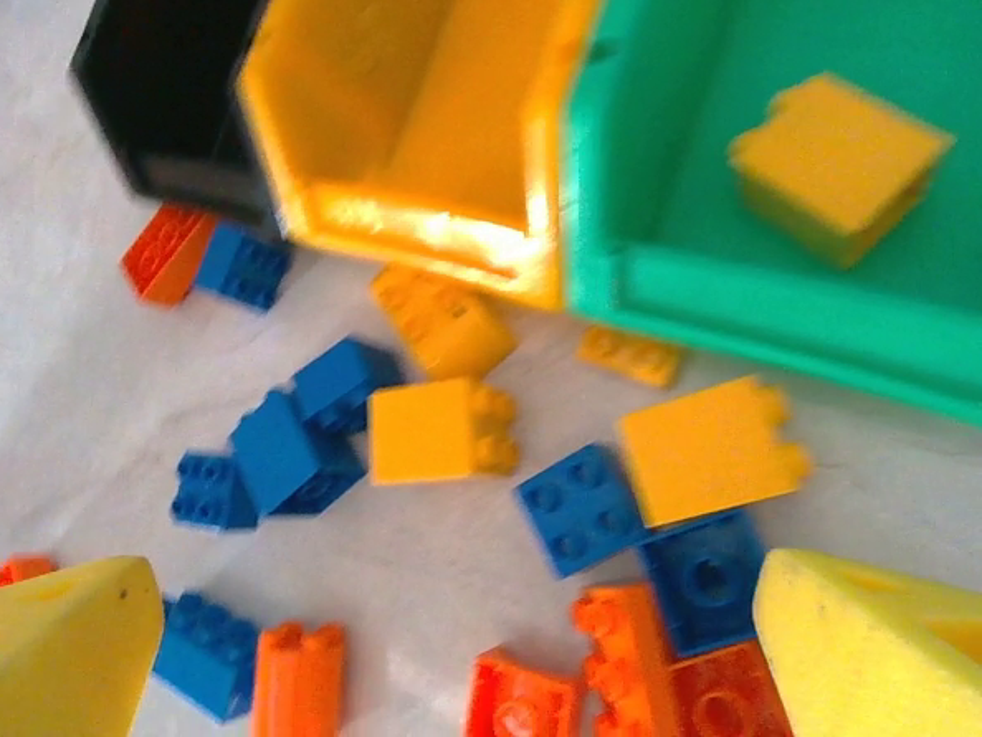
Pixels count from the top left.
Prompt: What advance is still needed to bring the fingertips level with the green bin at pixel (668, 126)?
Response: About 142 mm.

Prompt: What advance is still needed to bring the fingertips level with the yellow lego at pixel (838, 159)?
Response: About 106 mm.

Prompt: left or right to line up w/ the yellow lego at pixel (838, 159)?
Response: Right.

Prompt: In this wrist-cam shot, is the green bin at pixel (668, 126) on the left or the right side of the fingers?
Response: Right.

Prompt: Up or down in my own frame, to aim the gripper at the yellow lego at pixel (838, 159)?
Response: Up.

